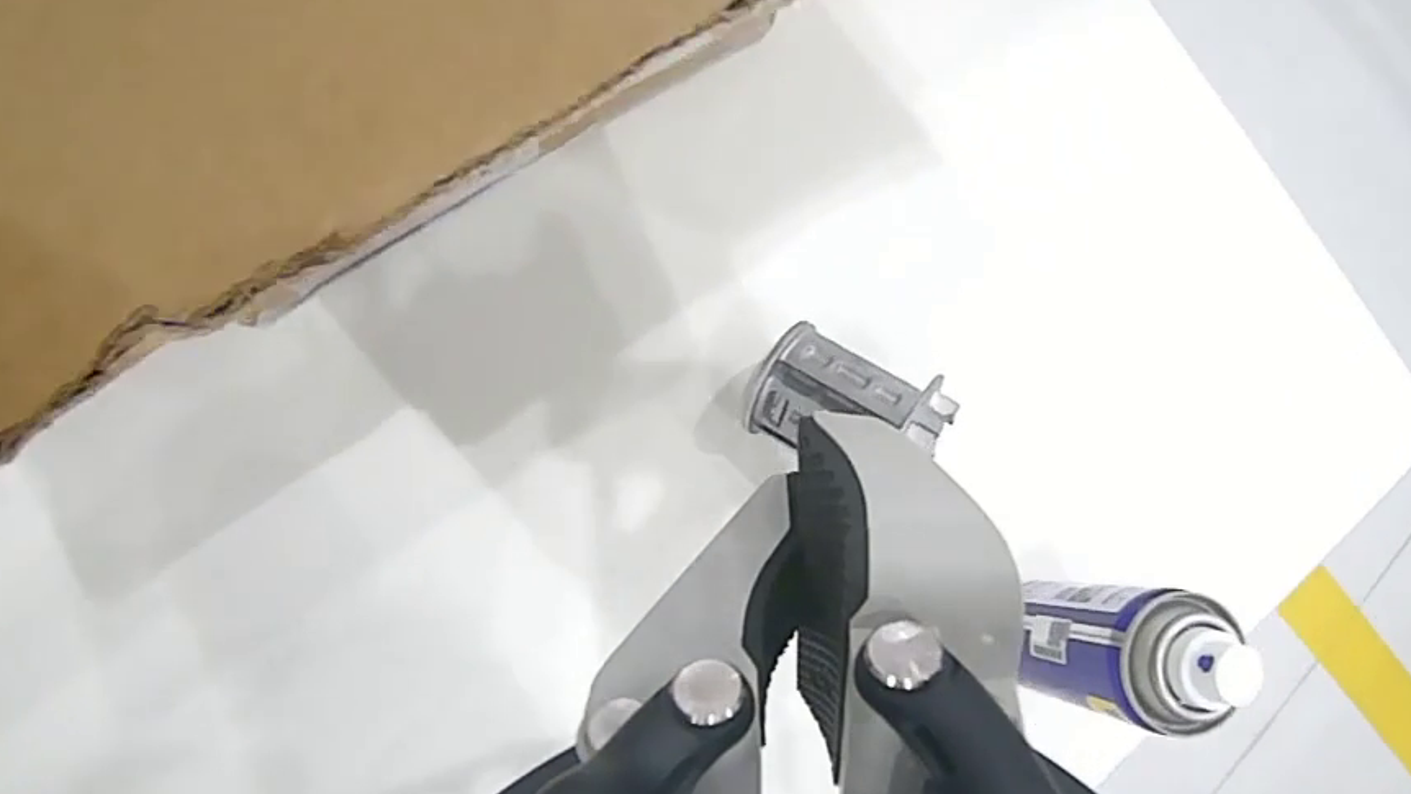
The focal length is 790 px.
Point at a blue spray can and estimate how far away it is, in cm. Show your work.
Pixel: (1161, 660)
Edge pixels: (1136, 726), (1145, 588)
Size in pixels = √((1145 - 1136)² + (726 - 588)²) = 138 px
Actual size ≈ 4.0 cm
Distance = focal length · actual size / size in pixels = 790 · 4.0 / 138 = 22.9 cm
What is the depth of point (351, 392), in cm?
28.3
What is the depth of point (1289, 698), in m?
1.044
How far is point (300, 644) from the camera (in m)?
0.272
